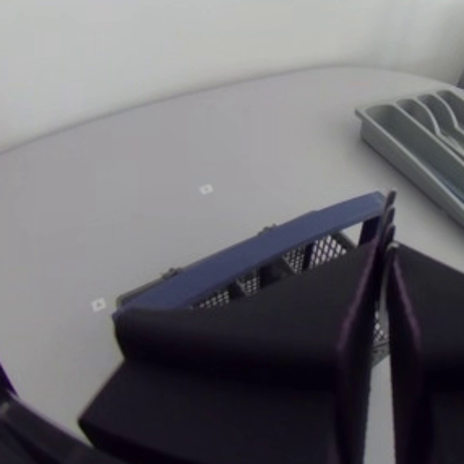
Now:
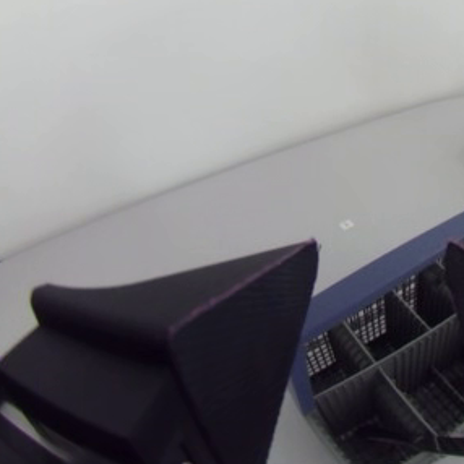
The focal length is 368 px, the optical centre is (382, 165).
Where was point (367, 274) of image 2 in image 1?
[191, 277]
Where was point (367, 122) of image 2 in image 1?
[245, 82]
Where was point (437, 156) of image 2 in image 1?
[305, 128]
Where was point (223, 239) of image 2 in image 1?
[89, 194]
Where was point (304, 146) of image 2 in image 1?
[178, 101]
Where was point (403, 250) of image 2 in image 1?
[226, 256]
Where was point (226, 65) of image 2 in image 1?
[114, 11]
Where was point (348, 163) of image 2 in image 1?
[217, 124]
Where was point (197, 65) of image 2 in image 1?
[86, 9]
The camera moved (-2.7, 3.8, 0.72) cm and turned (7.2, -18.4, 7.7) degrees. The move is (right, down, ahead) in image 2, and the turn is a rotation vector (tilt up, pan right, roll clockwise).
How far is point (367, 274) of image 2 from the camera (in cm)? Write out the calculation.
In image 1: (191, 277)
Lens distortion: too large to triangulate
Depth ≈ 18.1 cm
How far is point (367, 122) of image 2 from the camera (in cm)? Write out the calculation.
In image 1: (245, 82)
Lens distortion: too large to triangulate
Depth ≈ 80.6 cm
